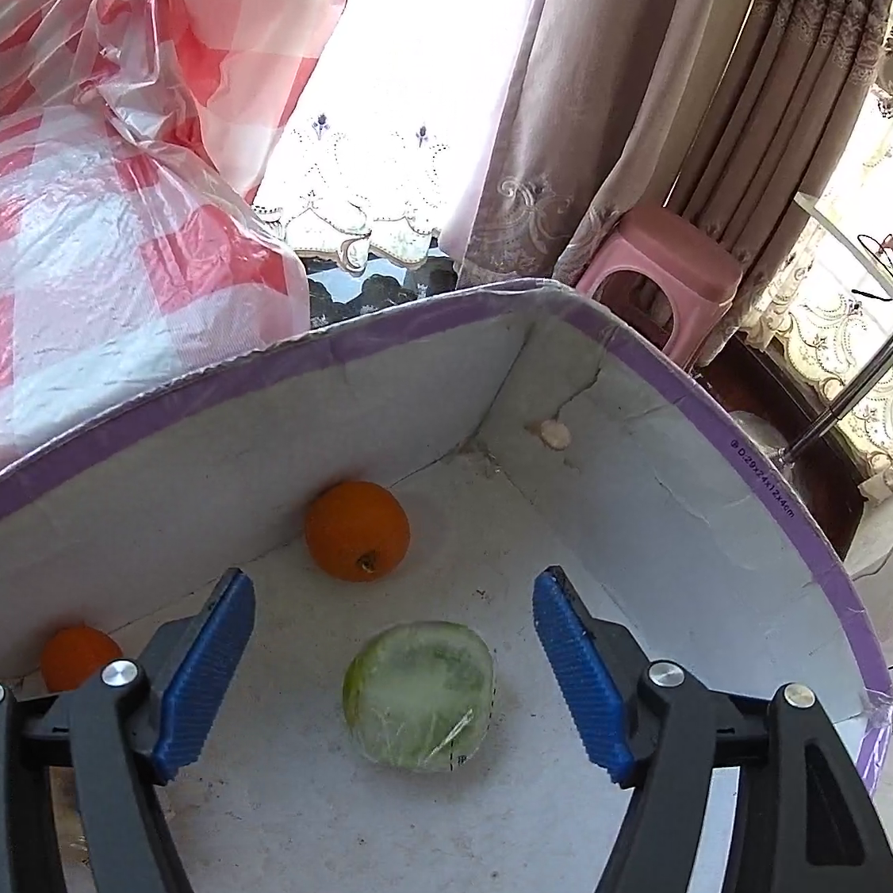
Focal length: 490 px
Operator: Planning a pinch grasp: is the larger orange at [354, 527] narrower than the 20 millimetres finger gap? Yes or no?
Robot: No
